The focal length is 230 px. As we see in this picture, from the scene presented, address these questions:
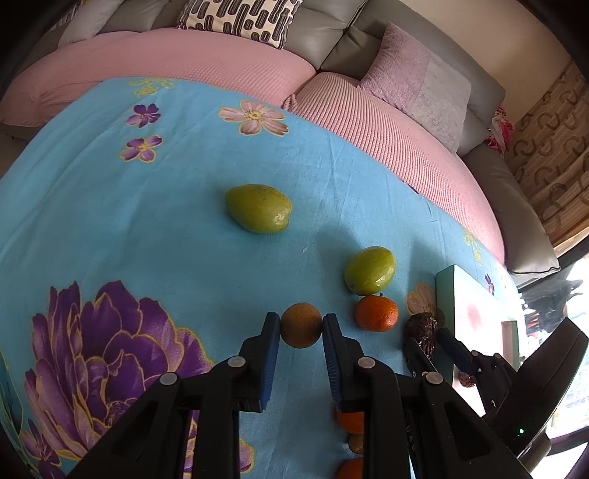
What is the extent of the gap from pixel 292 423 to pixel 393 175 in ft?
1.10

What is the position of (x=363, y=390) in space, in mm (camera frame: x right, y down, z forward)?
(22, 44, 65)

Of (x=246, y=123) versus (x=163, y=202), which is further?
(x=246, y=123)

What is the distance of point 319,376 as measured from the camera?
0.474ft

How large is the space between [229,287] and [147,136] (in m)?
0.17

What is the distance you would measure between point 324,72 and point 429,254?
76.7 centimetres

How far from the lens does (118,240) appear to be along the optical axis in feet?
0.40

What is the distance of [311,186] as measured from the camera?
0.718 feet

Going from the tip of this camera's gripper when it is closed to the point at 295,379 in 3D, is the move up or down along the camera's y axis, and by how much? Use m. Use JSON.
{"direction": "down", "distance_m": 0.045}

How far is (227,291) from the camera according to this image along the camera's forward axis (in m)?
0.15

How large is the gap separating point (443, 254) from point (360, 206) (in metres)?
0.15

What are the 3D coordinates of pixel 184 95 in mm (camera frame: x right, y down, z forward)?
(-144, -209, 203)

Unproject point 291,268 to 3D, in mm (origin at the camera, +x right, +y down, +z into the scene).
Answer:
(-6, 7, 174)

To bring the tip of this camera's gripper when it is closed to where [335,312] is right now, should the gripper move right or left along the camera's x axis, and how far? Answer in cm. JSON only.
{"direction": "right", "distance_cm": 3.0}

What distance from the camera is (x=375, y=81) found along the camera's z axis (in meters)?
0.47

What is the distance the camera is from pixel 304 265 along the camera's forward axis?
180mm

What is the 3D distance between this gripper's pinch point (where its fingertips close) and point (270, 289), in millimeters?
38

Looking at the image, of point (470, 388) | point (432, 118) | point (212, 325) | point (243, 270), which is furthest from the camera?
point (432, 118)

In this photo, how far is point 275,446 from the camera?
11.0 cm

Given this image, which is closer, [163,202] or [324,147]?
[163,202]

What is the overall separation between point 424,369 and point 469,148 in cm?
101.8

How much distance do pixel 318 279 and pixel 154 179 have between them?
0.16 meters

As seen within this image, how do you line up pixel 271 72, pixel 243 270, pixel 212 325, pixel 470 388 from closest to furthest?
pixel 212 325 < pixel 243 270 < pixel 470 388 < pixel 271 72

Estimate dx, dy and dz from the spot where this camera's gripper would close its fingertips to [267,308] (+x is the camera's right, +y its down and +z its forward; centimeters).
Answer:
(-2.1, -0.2, 2.2)

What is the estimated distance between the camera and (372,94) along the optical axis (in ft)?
1.65

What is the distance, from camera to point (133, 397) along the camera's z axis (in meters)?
0.09

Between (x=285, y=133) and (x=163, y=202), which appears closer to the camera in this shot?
(x=163, y=202)
